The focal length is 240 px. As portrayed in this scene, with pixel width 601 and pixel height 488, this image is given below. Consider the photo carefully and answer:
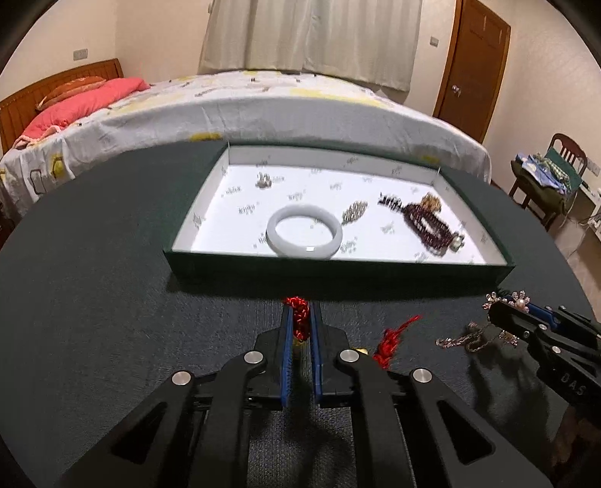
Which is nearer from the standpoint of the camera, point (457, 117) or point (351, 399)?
point (351, 399)

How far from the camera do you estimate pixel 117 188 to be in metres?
0.27

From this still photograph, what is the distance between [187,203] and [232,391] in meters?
0.17

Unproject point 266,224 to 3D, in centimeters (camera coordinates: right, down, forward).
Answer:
(-3.2, -1.8, 22.1)

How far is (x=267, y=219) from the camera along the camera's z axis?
8.92 inches

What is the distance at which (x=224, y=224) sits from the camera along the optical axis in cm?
21.7

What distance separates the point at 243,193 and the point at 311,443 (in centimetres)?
24.2

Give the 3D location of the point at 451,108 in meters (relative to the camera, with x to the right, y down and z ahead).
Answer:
(1.420, -1.303, 1.607)

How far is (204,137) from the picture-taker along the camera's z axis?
0.46 m

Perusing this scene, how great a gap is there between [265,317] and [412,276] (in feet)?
0.37

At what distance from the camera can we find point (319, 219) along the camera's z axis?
0.756ft

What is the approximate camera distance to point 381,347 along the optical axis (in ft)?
0.44

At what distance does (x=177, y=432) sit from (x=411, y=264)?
163mm

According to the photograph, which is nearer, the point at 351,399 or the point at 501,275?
the point at 351,399

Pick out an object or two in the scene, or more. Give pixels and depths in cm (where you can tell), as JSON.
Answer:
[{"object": "silver chain", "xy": [471, 339]}, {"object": "pale jade bangle", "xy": [304, 236]}, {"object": "red knotted cord ornament", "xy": [299, 316]}, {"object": "green box", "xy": [337, 270], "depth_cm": 15.6}, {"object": "bed", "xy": [222, 108], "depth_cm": 44.3}, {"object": "chair", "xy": [546, 198]}]

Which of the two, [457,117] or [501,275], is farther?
[457,117]

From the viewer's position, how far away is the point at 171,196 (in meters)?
0.26

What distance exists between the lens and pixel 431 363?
13.3 centimetres
